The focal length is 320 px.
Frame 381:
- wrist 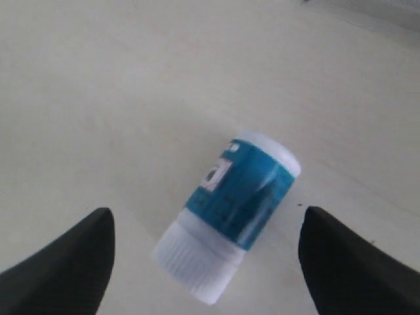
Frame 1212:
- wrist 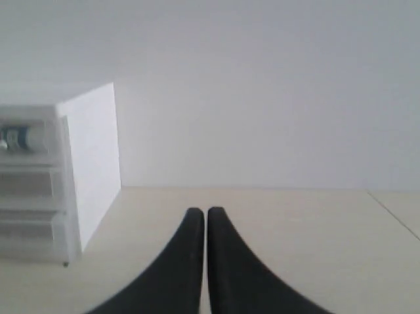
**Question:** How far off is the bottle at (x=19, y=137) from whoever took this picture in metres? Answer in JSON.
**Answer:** {"answer_m": 0.428}

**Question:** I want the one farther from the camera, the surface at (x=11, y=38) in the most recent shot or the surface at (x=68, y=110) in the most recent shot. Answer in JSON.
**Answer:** {"answer": "surface at (x=11, y=38) in the most recent shot"}

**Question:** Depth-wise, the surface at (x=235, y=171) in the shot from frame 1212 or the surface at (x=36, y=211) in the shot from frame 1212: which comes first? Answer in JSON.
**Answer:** {"answer": "surface at (x=36, y=211) in the shot from frame 1212"}

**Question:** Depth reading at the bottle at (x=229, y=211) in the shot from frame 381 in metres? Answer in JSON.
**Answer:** {"answer_m": 0.133}

